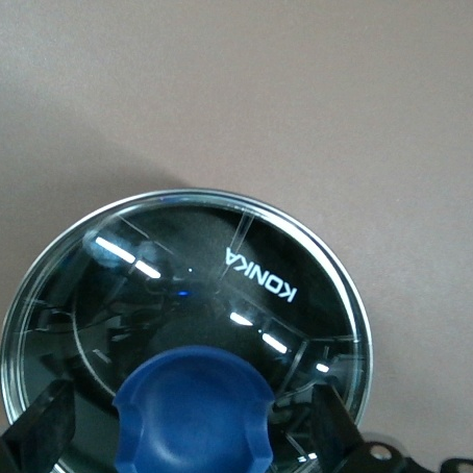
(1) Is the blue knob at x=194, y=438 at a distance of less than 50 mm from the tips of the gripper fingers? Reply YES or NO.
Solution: YES
